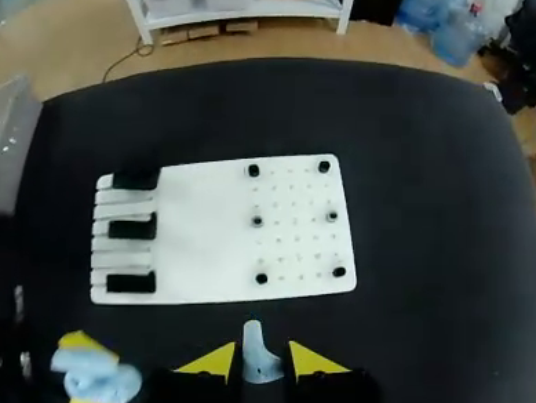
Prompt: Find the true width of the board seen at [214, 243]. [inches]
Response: Around 6.2 inches.

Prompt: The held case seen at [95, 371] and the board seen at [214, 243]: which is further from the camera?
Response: The board.

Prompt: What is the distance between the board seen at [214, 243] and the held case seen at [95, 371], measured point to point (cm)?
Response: Around 18.8 centimetres.

